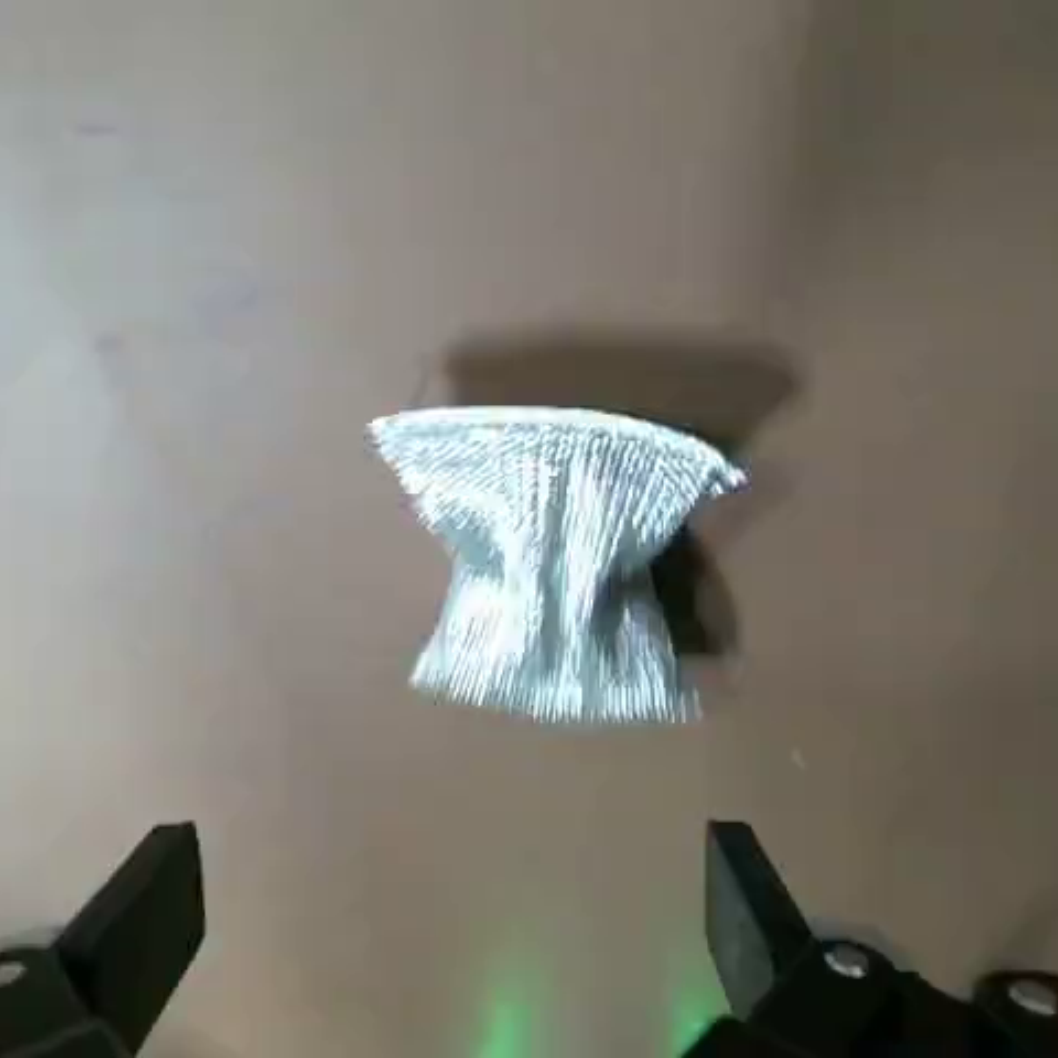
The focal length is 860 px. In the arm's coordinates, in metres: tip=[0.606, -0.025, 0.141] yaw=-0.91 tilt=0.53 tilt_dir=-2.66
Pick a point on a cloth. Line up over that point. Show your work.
Cloth: pixel (556, 563)
Spot straight below the gripper: (515, 504)
Offset right in the picture ≈ 0.012 m
Offset up in the picture ≈ -0.020 m
Picture right, in the arm's axes = (cos(yaw), sin(yaw)) = (cos(-0.91), sin(-0.91)) = (0.614, -0.790)
Picture up, in the arm's axes = (-sin(yaw), cos(yaw)) = (0.790, 0.614)
Move = offset right · picture right + offset up · picture up = 0.012 · (0.614, -0.790) + (-0.020) · (0.790, 0.614) = (-0.008, -0.022) m
Target = tip + move = (0.606, -0.025) + (-0.008, -0.022) = (0.598, -0.047) m
Length of the move = √((-0.008)² + (-0.022)²) = 0.023 m
Lined up already (within 0.02 m)? 0.023 ≥ 0.02, so no
